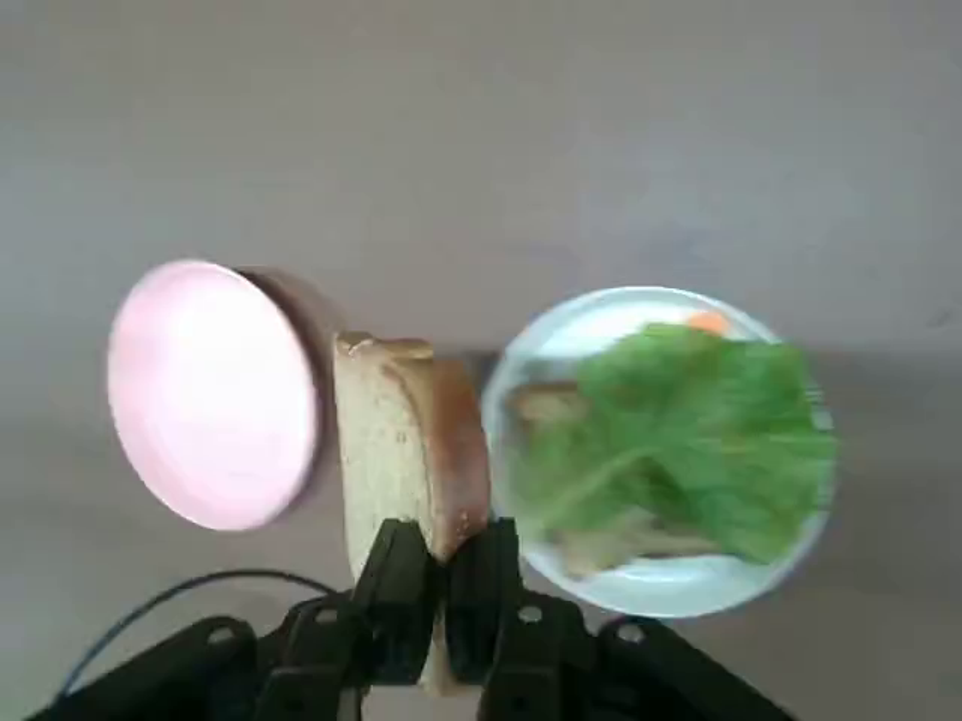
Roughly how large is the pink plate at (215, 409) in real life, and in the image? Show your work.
Actual size ≈ 19.4 cm
Edge pixels: (214, 265), (214, 527)
Size in pixels = 527 - 265 = 262 px
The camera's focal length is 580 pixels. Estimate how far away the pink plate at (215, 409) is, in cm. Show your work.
Depth = focal length · actual size / size in pixels = 580 · 19.4 / 262 = 42.9 cm
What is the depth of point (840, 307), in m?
0.29
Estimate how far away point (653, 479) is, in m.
0.29
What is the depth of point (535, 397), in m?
0.33
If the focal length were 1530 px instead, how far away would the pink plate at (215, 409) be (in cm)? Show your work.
Depth = focal length · actual size / size in pixels = 1530 · 19.4 / 262 = 113.3 cm
